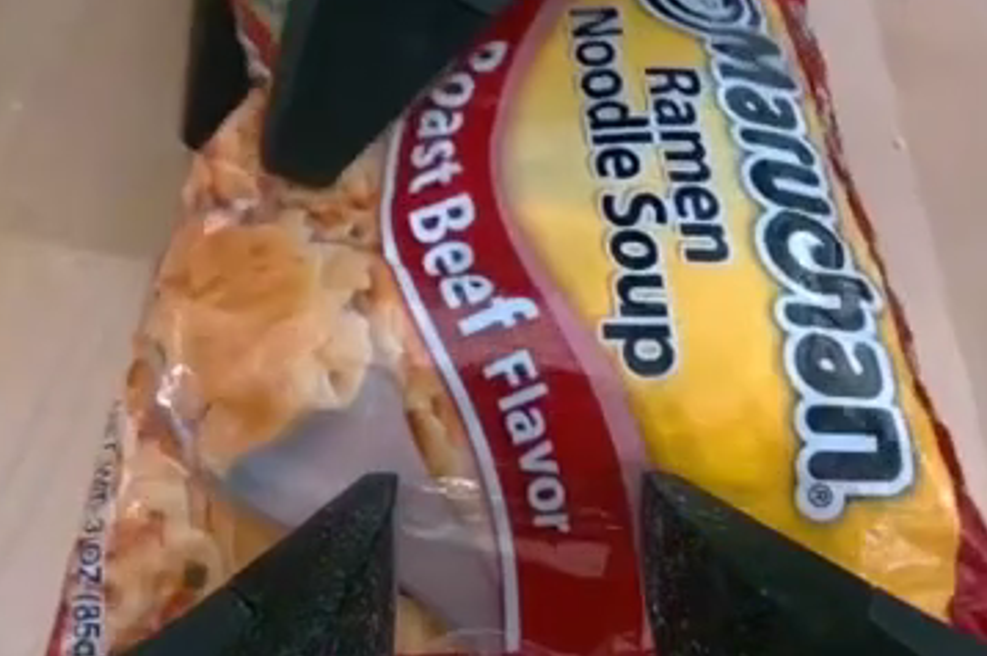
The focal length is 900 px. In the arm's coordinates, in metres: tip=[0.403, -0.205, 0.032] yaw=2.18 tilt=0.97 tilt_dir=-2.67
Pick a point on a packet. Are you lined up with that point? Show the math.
Packet: pixel (649, 370)
Where the gripper would land if it went straight down: (497, 533)
Offset right in the picture ≈ 0.018 m
Offset up in the picture ≈ 0.018 m
Picture right, in the arm's axes = (cos(yaw), sin(yaw)) = (cos(2.18), sin(2.18)) = (-0.572, 0.820)
Picture up, in the arm's axes = (-sin(yaw), cos(yaw)) = (-0.820, -0.572)
Move = offset right · picture right + offset up · picture up = 0.018 · (-0.572, 0.820) + 0.018 · (-0.820, -0.572) = (-0.025, 0.004) m
Goal = tip + move = (0.403, -0.205) + (-0.025, 0.004) = (0.378, -0.201) m
Distance to move = √((-0.025)² + 0.004²) = 0.025 m
Lined up (within 0.02 m)? 0.025 ≥ 0.02, so no
